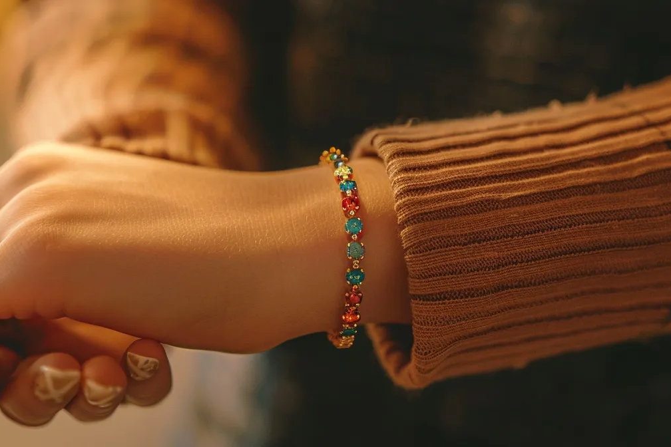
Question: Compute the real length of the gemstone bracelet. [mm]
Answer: approx. 60 mm

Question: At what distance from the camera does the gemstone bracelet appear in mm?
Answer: approx. 234 mm

